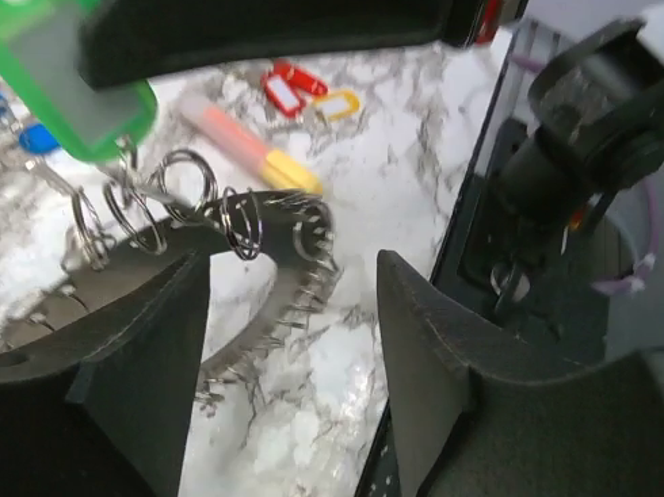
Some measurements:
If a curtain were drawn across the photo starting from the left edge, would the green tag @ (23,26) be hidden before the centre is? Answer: yes
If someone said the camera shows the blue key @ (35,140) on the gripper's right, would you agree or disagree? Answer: disagree
